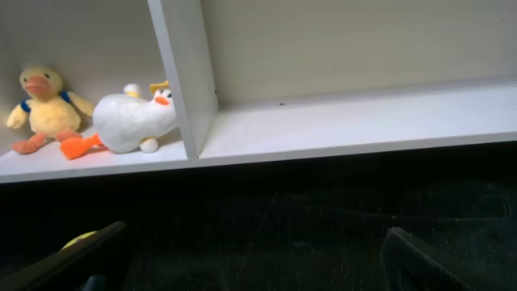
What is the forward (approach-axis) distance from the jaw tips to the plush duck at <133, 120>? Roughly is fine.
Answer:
22 cm from the fingertips.
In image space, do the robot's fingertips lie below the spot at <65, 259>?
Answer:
No.
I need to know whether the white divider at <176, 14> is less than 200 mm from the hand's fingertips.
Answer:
No
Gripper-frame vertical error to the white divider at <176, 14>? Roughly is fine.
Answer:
Move the gripper 7 cm up.
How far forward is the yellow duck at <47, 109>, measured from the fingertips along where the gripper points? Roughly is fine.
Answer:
About 30 cm along the axis.
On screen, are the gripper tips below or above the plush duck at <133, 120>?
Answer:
The gripper tips appear below the plush duck at <133, 120> in the frame.
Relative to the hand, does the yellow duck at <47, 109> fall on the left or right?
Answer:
I'd say left.
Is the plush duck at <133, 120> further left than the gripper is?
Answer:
Yes
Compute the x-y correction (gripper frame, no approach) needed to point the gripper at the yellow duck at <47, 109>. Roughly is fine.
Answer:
The gripper should go 32 cm left and 6 cm down.
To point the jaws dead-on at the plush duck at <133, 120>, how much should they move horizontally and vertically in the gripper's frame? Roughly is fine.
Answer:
To line the gripper up with the plush duck at <133, 120> in its own frame, it should move 15 cm left and 5 cm down.
